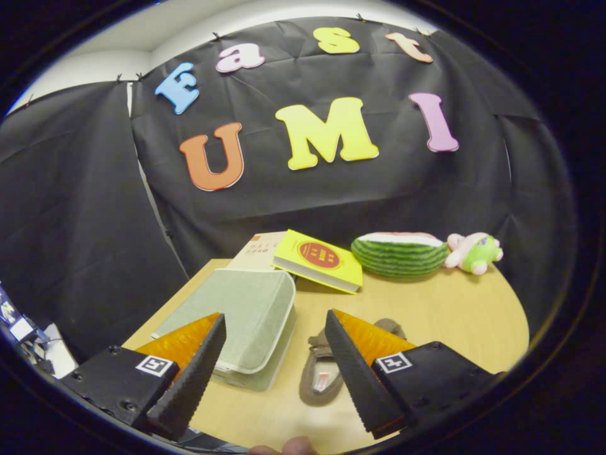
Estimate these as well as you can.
**Question:** The book at (319, 260) and the point at (422, 225): which one is nearer to the camera?
**Answer:** the book at (319, 260)

**Question:** From the camera, how far is the point at (399, 148) (inches)?
**Answer:** 27.1 in

**Question:** Depth of the point at (173, 182) from the viewer (inches)?
**Answer:** 34.1 in

**Question:** Quick one: the point at (218, 241) or the point at (346, 109), which is farther out from the camera?
**Answer:** the point at (218, 241)

**Question:** More than 30 in between the camera and the point at (225, 256)? True or false?
**Answer:** true

**Question:** How far does the point at (167, 326) lie from the point of view of this shot (inches)?
**Answer:** 10.7 in

